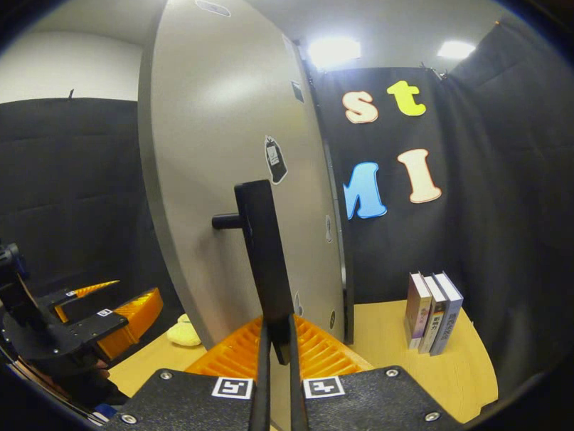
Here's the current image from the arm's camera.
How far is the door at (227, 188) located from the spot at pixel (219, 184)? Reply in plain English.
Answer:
Estimated: 0.9cm.
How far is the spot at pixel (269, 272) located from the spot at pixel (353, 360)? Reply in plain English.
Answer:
Estimated: 6.8cm.
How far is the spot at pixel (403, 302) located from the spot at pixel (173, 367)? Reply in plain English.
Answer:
Estimated: 83.1cm.
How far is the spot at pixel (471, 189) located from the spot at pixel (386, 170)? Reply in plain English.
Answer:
Estimated: 42.5cm.
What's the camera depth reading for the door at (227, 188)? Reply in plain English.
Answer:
About 14.6cm.
